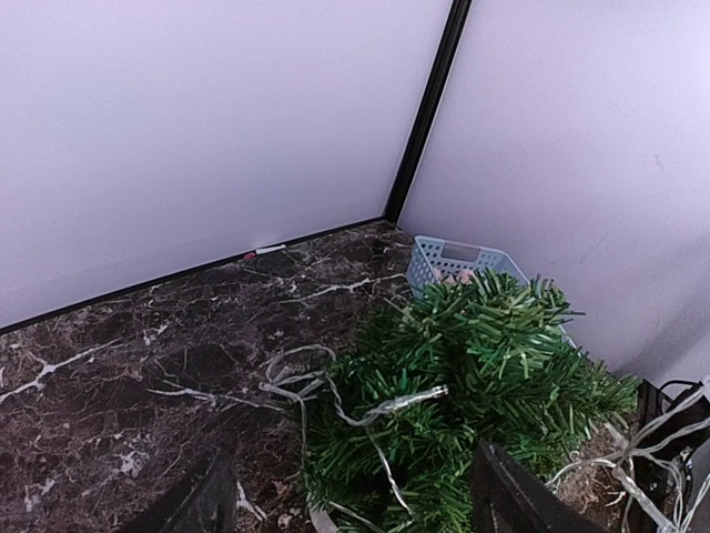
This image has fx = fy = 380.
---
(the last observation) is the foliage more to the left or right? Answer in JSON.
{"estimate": "right"}
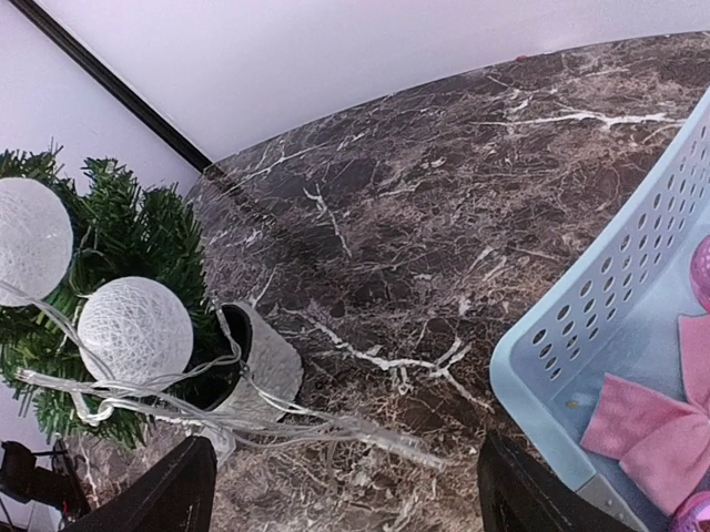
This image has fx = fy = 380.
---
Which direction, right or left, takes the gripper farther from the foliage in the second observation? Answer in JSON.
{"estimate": "right"}
